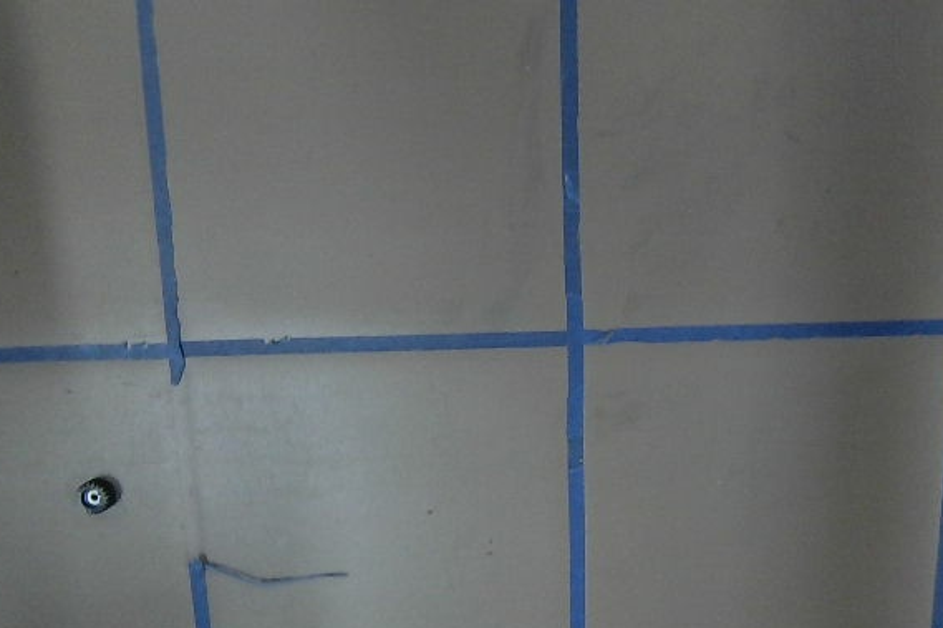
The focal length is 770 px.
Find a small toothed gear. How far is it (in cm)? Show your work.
Location: (98, 492)
Edge pixels: (82, 505), (115, 483)
Size in the image = √((115 - 82)² + (505 - 483)²) = 40 px
Real size ≈ 2.4 cm
Depth = focal length · real size / size in the image = 770 · 2.4 / 40 = 46.2 cm
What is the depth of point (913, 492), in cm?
49.1
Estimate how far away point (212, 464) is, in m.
0.489
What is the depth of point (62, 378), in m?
0.478
